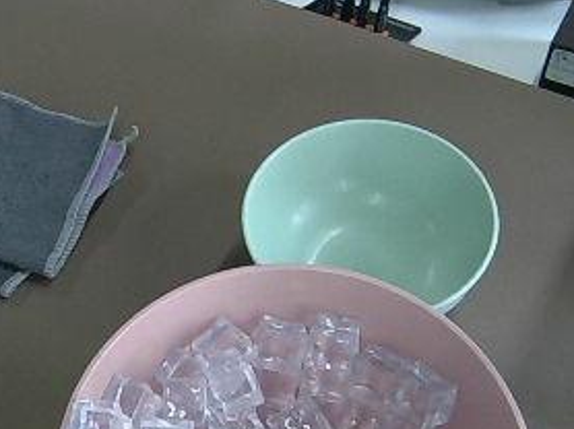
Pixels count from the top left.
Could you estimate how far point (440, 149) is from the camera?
57.0 centimetres

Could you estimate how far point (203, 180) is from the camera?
61.6 centimetres

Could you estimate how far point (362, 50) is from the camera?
68.5 centimetres

